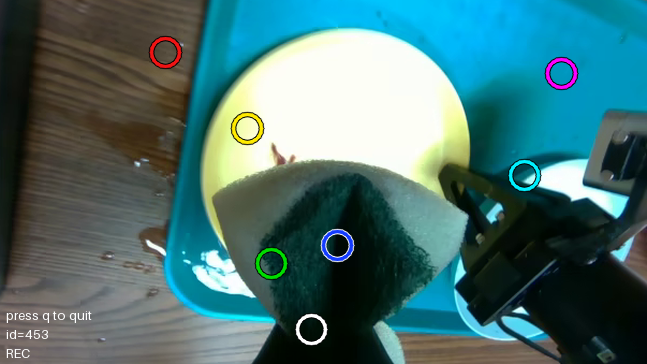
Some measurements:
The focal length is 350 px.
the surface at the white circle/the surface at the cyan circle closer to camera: surface at the white circle
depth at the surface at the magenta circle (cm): 27.3
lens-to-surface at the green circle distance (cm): 6.4
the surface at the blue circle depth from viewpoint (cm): 6.6
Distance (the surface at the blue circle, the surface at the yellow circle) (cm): 17.5
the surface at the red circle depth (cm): 20.6
